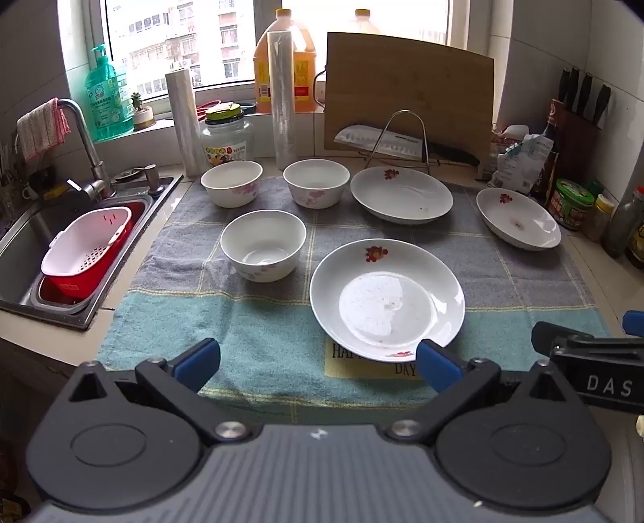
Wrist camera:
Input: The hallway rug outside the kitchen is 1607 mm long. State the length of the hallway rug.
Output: 1607 mm
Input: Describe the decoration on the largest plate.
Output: It has small red flower designs near its rim on a plain white surface.
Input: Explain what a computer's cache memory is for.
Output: It keeps frequently used data close to the processor so it can be accessed faster.
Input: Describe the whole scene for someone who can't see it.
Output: A kitchen counter beneath a window holds several white bowls and plates laid out on a large cloth, with a sink to the left. Bottles, jars, rolls, a board and knives stand around the back and right side. A dark two-fingered gripper fills the foreground.
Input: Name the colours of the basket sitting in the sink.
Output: Red and pink
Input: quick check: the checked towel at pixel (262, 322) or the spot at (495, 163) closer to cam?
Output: The checked towel at pixel (262, 322) is in front.
